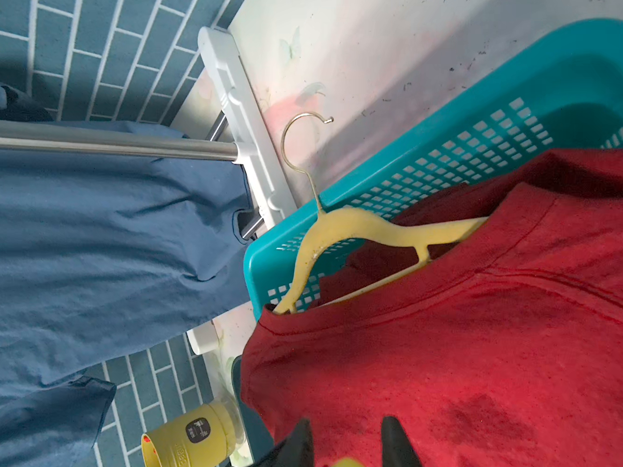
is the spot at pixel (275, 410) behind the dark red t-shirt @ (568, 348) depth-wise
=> yes
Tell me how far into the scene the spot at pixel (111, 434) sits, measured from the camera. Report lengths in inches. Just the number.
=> 25.6
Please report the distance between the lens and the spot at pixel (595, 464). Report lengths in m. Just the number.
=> 0.136
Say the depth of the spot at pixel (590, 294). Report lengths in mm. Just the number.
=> 132
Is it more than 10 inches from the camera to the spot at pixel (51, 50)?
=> yes
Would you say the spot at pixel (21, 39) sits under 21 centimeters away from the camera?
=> no
